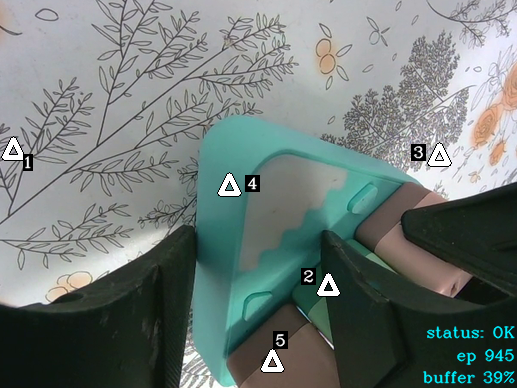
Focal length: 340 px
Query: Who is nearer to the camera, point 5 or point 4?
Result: point 4
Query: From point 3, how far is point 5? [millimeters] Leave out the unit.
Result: 183
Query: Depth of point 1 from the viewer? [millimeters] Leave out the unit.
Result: 115
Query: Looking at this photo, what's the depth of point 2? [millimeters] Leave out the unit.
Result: 126
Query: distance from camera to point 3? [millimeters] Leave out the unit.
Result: 237
